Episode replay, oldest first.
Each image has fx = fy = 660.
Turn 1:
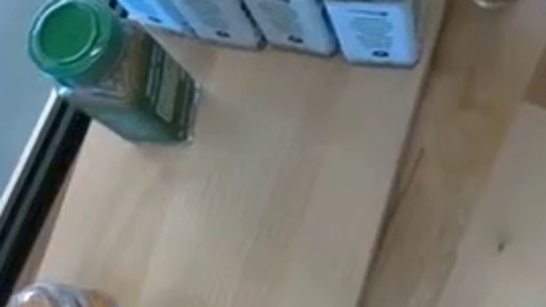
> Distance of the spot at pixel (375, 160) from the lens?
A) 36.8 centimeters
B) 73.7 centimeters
A
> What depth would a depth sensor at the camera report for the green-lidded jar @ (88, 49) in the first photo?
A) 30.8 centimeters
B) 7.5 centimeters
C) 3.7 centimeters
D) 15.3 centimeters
A
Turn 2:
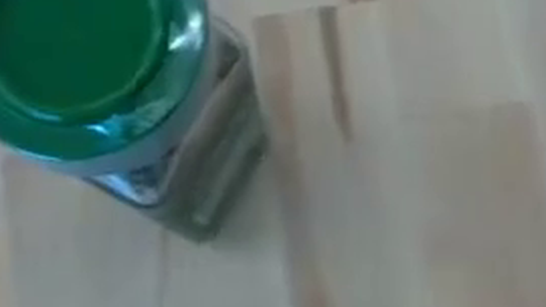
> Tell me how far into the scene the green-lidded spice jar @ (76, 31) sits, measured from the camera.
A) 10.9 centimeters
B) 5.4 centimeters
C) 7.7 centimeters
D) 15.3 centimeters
A
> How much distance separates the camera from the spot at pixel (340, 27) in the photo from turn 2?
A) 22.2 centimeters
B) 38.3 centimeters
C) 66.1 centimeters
A
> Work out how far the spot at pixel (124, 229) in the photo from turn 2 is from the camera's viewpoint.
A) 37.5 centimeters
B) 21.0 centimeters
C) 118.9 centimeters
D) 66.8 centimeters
B
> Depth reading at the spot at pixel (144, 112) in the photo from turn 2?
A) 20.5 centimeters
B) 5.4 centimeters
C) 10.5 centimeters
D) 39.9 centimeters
C
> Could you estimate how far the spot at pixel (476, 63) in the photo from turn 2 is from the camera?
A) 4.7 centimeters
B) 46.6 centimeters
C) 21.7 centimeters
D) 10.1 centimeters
C
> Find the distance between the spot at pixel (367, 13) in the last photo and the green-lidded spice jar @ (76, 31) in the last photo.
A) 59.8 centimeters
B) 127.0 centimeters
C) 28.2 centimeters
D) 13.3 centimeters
D
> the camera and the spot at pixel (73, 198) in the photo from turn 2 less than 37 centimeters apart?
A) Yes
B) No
A
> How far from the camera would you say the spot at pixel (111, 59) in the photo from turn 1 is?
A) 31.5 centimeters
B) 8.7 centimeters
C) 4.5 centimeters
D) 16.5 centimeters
A
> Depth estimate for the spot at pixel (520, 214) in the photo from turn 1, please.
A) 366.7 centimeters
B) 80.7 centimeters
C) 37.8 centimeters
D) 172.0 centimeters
C
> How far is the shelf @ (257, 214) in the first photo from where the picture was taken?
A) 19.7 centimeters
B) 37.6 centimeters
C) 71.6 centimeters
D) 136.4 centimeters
B
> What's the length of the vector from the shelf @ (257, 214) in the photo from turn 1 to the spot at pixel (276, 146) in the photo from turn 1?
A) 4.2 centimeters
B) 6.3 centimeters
A
